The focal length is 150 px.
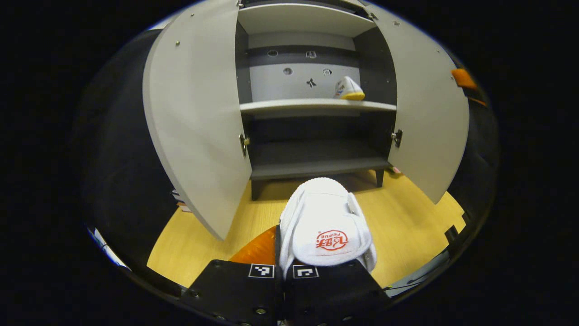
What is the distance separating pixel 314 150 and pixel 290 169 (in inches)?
5.88

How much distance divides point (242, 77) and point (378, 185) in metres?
0.66

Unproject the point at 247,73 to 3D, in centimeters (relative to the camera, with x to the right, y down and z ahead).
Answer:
(-16.4, -41.2, 45.0)

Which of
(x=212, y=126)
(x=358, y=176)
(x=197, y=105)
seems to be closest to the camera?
(x=197, y=105)

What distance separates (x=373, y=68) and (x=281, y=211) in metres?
0.68

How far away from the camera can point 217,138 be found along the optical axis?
8.40 inches

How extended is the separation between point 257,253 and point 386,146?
50.1cm

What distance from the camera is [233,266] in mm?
62

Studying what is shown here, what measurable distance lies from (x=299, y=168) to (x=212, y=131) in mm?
267

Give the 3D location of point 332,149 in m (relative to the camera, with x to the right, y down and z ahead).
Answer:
(0.160, -0.065, 0.509)

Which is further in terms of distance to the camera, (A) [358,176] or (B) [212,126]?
(A) [358,176]

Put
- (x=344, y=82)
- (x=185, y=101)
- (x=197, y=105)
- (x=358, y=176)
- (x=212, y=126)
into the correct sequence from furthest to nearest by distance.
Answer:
(x=358, y=176), (x=344, y=82), (x=212, y=126), (x=197, y=105), (x=185, y=101)

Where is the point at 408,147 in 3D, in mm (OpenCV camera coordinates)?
(340, -55, 305)

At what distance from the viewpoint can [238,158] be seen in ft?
1.00

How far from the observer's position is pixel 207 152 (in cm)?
18.2

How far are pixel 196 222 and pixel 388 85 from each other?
0.82m

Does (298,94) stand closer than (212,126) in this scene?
No

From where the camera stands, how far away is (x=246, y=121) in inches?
16.37

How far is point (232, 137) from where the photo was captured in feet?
0.91

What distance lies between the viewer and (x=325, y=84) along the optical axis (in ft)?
1.70

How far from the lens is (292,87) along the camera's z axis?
1.727ft

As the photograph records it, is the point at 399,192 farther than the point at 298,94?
No

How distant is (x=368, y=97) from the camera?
1.562ft
